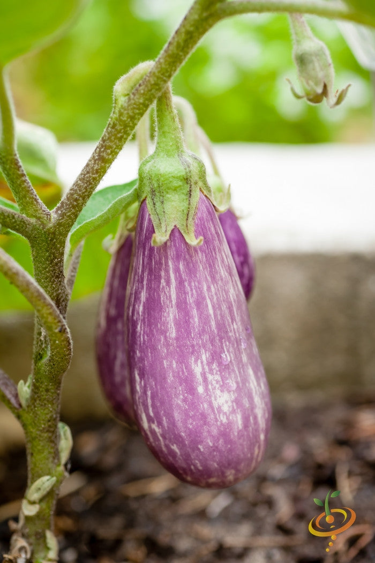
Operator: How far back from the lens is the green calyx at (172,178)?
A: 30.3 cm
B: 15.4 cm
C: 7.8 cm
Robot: A: 30.3 cm
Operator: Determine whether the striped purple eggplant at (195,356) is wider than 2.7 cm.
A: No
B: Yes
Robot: B: Yes
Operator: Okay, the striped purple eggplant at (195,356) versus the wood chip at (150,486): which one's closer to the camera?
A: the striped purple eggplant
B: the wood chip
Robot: A: the striped purple eggplant
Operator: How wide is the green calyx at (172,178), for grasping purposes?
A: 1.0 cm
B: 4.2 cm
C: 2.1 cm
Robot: C: 2.1 cm
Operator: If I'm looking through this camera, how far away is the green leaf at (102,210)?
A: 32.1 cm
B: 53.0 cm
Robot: A: 32.1 cm
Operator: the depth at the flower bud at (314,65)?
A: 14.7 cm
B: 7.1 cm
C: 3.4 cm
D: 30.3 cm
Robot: D: 30.3 cm
